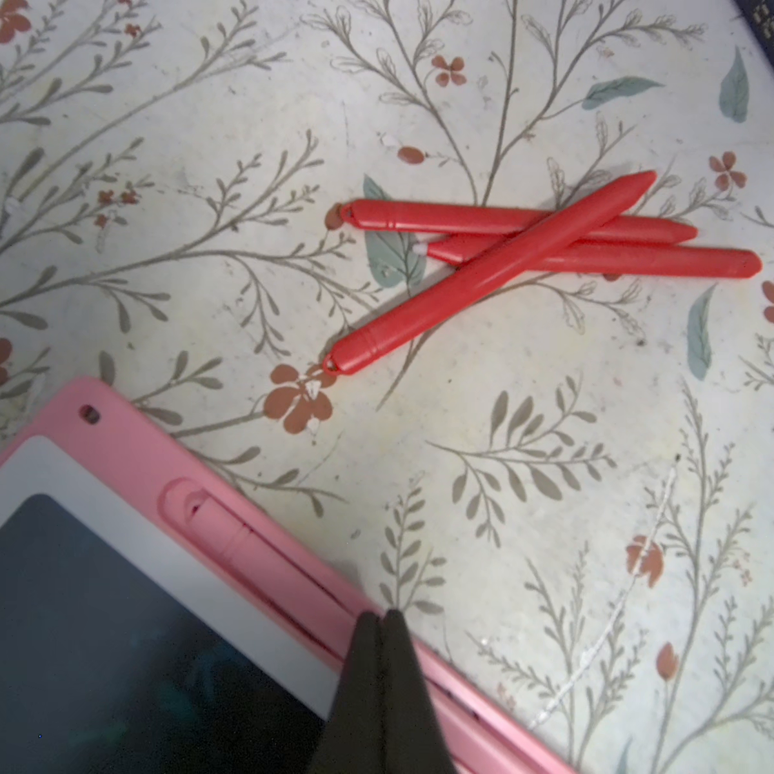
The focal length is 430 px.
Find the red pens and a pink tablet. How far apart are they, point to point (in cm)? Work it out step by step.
Red pens: pixel (529, 241), depth ≈ 12.2 cm
Pink tablet: pixel (121, 429), depth ≈ 10.0 cm
Difference across the image ≈ 11.2 cm
Depth difference = 12.2 - 10.0 = 2.2 cm
Straight-line distance = sqrt(difference across the image^2 + depth difference^2) = sqrt(11.2^2 + 2.2^2) = 11.4 cm
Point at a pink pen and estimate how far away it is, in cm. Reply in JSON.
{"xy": [238, 535], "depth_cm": 9.9}
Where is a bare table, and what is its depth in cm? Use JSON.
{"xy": [562, 469], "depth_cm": 12.1}
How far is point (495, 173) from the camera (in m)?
0.135
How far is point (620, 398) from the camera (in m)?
0.128
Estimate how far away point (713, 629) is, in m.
0.120
